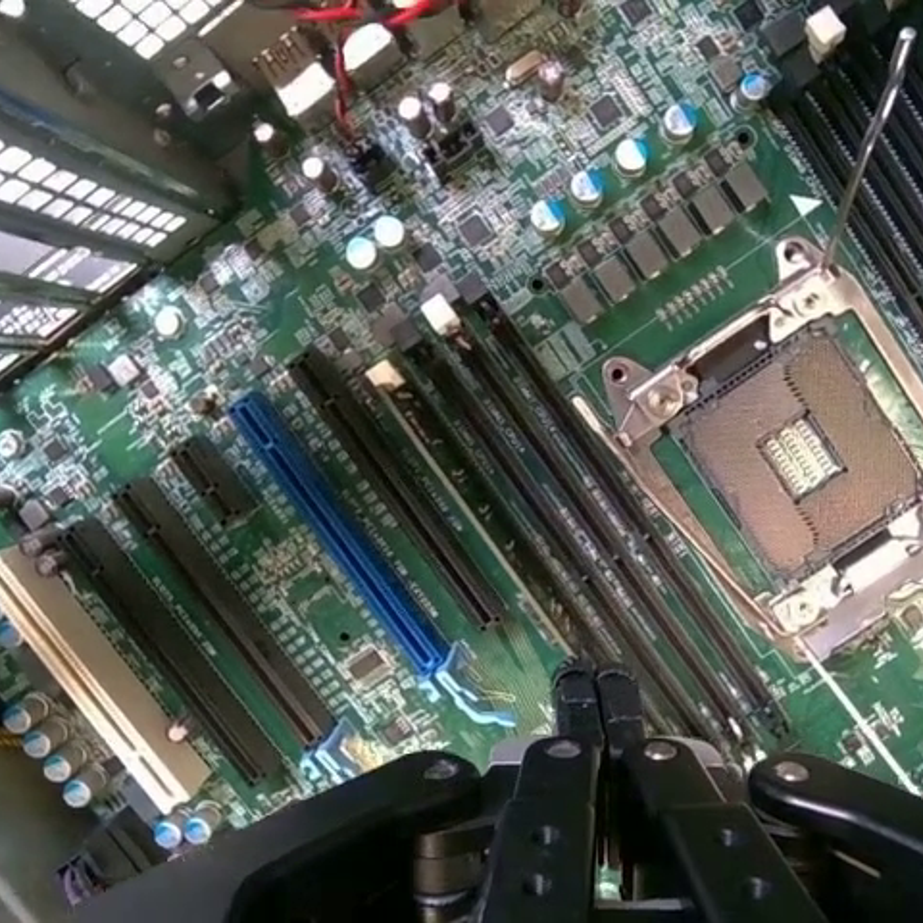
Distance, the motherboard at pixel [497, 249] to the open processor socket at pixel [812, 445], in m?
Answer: 0.101 m
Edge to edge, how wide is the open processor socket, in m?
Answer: 0.076 m
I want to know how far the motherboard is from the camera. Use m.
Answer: 0.203 m
